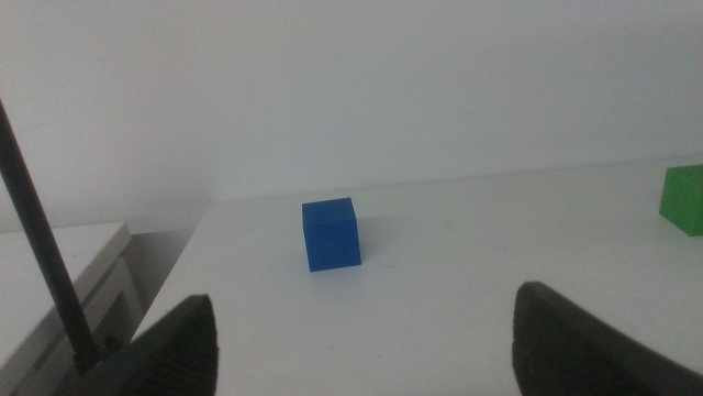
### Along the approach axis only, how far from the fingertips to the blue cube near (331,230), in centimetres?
32.6 cm

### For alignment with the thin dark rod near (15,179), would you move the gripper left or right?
Left

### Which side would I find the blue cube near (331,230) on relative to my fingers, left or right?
Left

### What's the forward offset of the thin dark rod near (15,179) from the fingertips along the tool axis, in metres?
0.270 m

